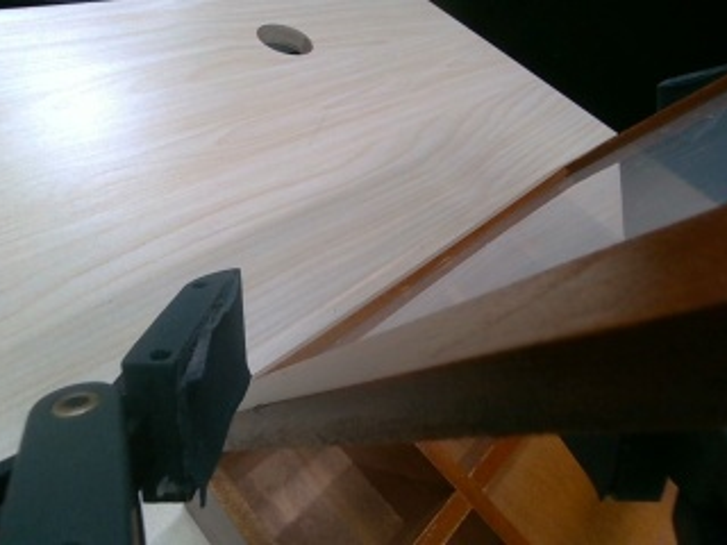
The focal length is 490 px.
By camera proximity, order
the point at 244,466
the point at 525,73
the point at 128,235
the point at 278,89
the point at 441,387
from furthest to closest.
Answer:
the point at 525,73, the point at 278,89, the point at 128,235, the point at 244,466, the point at 441,387

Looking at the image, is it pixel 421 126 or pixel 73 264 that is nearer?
pixel 73 264

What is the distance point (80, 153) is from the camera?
0.273 m

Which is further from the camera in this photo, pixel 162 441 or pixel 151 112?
pixel 151 112

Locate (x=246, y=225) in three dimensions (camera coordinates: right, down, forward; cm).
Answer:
(-6.7, -2.7, 28.0)

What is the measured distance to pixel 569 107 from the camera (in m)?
0.525

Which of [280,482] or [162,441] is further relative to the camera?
[280,482]

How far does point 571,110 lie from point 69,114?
46.3 centimetres

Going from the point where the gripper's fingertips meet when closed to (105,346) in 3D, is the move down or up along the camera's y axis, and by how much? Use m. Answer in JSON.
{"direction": "down", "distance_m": 0.025}

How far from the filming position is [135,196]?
0.875 ft

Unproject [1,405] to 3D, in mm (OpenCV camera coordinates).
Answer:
(-141, 52, 183)

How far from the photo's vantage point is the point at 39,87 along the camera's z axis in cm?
29.5

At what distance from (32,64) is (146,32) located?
0.301 feet

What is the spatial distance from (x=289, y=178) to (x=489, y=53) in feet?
1.133

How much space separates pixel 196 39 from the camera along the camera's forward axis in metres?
0.382

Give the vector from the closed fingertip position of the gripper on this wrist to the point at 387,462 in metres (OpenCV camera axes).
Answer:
(0.006, 0.070, 0.089)

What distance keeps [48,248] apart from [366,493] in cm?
18.8

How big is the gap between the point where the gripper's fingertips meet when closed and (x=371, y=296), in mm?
162

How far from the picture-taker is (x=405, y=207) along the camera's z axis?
33.5 cm

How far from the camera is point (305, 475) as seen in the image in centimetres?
20.3

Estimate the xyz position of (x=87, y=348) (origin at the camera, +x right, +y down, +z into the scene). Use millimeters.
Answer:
(-120, 33, 207)

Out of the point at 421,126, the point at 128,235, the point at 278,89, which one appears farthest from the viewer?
the point at 421,126

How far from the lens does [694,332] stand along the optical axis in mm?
41

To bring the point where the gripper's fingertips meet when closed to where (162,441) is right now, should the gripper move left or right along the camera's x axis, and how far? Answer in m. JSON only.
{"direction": "left", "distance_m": 0.033}

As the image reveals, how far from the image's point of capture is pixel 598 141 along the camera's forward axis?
1.629 feet

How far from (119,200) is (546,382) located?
263 millimetres

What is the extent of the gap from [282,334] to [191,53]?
25.1cm
